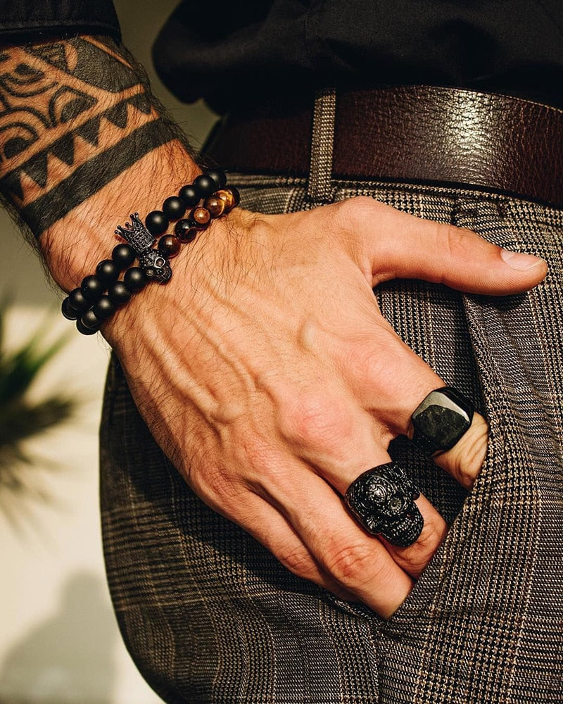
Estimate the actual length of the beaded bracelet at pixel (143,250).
7.4 centimeters
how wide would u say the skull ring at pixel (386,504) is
2.2 centimeters
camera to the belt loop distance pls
32.2 centimeters
